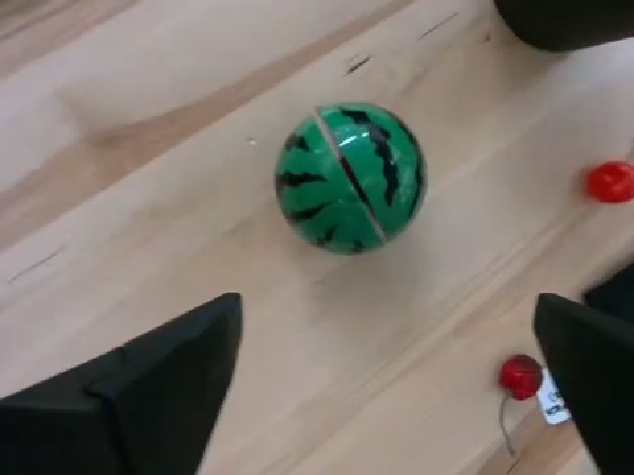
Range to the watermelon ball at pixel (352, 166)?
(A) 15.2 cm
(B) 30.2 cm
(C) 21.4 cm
(A) 15.2 cm
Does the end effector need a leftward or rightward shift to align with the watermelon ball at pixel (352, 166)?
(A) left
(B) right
(A) left
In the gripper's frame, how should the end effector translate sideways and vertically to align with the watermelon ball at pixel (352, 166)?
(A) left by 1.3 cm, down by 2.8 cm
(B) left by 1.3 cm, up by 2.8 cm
(B) left by 1.3 cm, up by 2.8 cm
